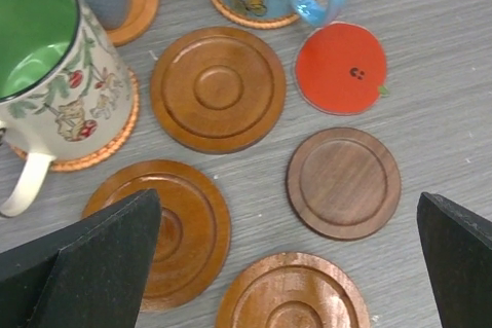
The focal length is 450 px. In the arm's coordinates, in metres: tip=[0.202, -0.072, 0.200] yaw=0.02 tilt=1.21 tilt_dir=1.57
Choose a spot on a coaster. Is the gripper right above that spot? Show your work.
Coaster: at (294, 325)
Where the gripper would land: (276, 254)
Error right in the image ≈ 0.014 m
Error up in the image ≈ -0.049 m
Image right, in the arm's axes = (cos(yaw), sin(yaw)) = (cos(0.02), sin(0.02)) = (1.000, 0.020)
Image up, in the arm's axes = (-sin(yaw), cos(yaw)) = (-0.020, 1.000)
Move = error right × image right + error up × image up = 0.014 × (1.000, 0.020) + (-0.049) × (-0.020, 1.000) = (0.015, -0.049) m
Target = tip + move = (0.202, -0.072) + (0.015, -0.049) = (0.217, -0.121) m
Length of the move = √(0.015² + (-0.049)²) = 0.051 m
Lined up (within 0.02 m)? 0.051 ≥ 0.02, so no
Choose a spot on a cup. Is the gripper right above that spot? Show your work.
Cup: at (6, 55)
Where the gripper would land: (276, 254)
Error right in the image ≈ -0.202 m
Error up in the image ≈ 0.141 m
Image right, in the arm's axes = (cos(yaw), sin(yaw)) = (cos(0.02), sin(0.02)) = (1.000, 0.020)
Image up, in the arm's axes = (-sin(yaw), cos(yaw)) = (-0.020, 1.000)
Move = error right × image right + error up × image up = -0.202 × (1.000, 0.020) + 0.141 × (-0.020, 1.000) = (-0.205, 0.137) m
Target = tip + move = (0.202, -0.072) + (-0.205, 0.137) = (-0.003, 0.065) m
Length of the move = √((-0.205)² + 0.137²) = 0.247 m
Lined up (within 0.02 m)? 0.247 ≥ 0.02, so no
